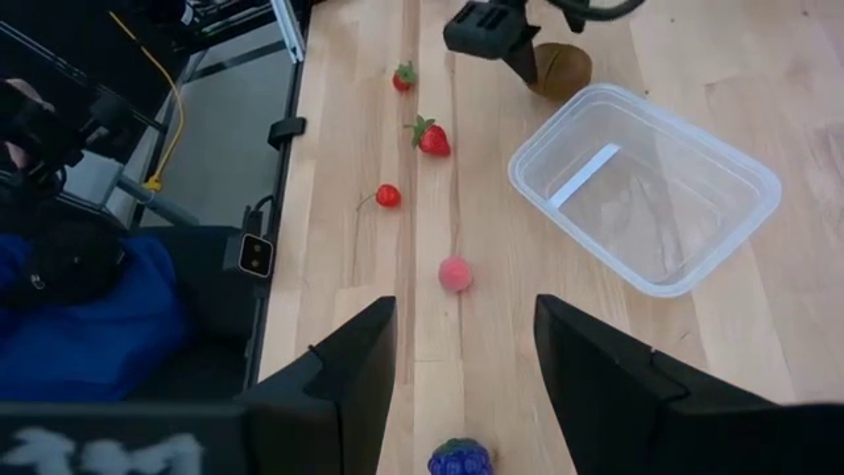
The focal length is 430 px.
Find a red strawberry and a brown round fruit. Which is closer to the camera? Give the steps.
Red strawberry: pixel (429, 133), depth ≈ 45.0 cm
Brown round fruit: pixel (563, 61), depth ≈ 39.9 cm
Comparison: 39.9 < 45.0
Closer: brown round fruit
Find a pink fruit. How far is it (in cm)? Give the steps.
Position in the image: (455, 272)
Edge pixels: (455, 256), (455, 292)
Apparent size = 292 - 256 = 36 px
Physical size ≈ 3.3 cm
Distance from the camera = focal length · physical size / apparent size = 430 · 3.3 / 36 = 39.4 cm
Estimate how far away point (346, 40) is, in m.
0.603
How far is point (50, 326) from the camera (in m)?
0.683
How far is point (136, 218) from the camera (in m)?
2.070
